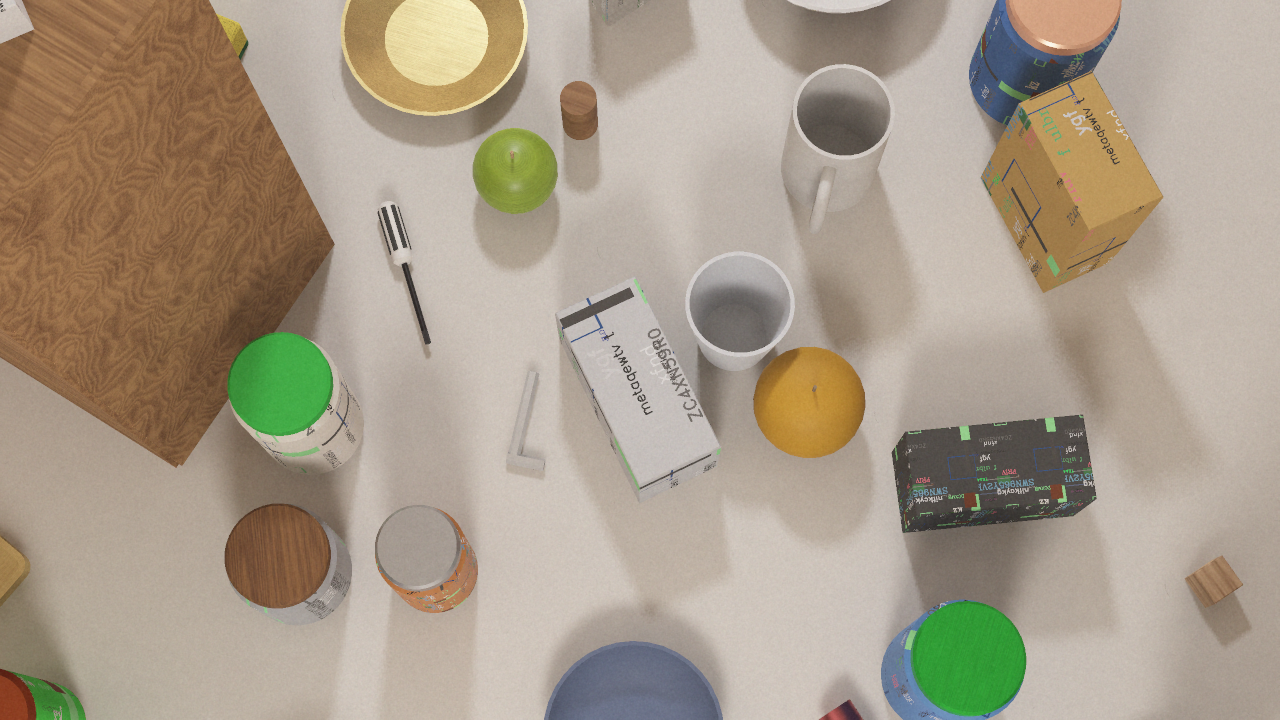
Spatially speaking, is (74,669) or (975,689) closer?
(975,689)

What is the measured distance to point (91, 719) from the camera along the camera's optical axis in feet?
4.340

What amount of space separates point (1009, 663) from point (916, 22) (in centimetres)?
53.5

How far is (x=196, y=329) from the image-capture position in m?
1.245

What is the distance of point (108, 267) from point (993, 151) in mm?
694

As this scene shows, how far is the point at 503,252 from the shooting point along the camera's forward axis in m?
1.410

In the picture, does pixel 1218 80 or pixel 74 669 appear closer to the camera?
pixel 74 669

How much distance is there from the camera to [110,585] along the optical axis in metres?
1.347

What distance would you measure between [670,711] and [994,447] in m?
0.297

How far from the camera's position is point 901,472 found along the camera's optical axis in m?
1.334

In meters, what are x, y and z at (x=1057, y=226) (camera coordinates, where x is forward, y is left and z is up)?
(1.312, -0.296, 0.095)

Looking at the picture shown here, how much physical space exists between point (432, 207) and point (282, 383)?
0.238 metres

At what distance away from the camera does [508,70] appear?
4.676 feet

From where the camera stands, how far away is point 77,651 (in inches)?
52.55

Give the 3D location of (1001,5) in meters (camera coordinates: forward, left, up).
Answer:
(1.318, -0.258, 0.253)

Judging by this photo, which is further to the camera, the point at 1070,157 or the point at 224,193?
the point at 1070,157

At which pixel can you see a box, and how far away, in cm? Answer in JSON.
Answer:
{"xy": [637, 389], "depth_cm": 130.8}

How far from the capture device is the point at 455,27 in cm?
145.2
